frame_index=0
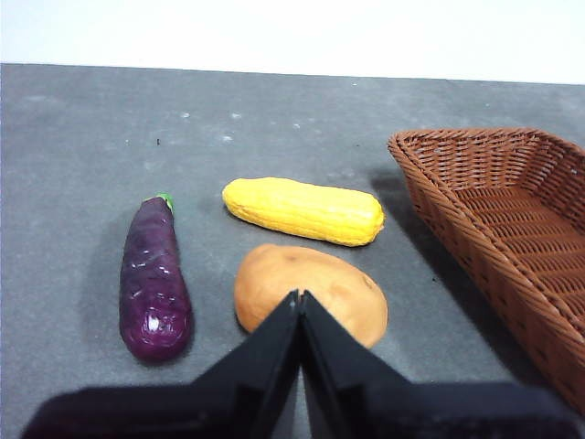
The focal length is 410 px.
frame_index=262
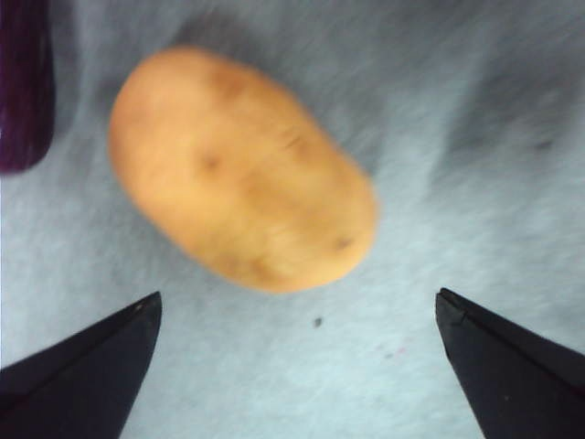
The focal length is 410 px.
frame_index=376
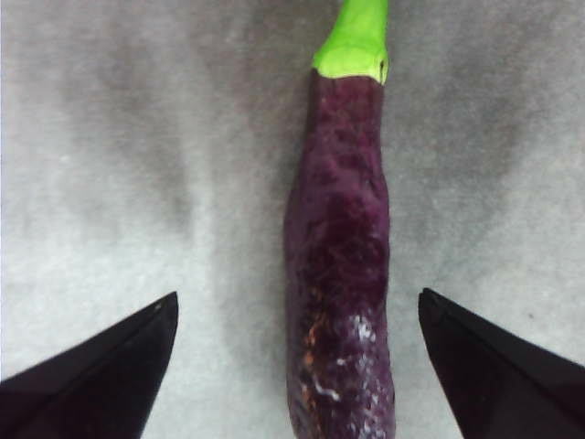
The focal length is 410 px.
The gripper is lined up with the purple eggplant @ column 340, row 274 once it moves 1.2 centimetres to the right and 1.4 centimetres up.
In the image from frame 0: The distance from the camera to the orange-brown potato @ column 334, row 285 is 22.8 centimetres.
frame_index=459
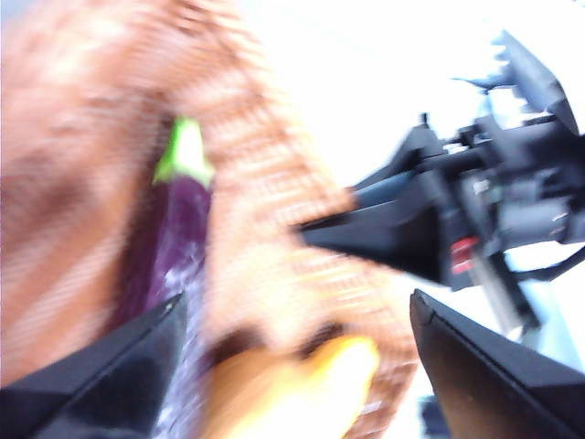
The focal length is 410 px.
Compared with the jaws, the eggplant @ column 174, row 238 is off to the left.
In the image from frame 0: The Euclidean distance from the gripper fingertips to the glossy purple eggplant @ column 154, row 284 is 13.8 centimetres.
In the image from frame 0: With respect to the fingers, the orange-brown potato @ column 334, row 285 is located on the right.
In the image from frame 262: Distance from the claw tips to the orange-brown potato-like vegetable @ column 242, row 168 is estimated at 4.6 centimetres.
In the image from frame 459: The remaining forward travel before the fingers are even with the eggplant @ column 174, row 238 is 5.5 centimetres.
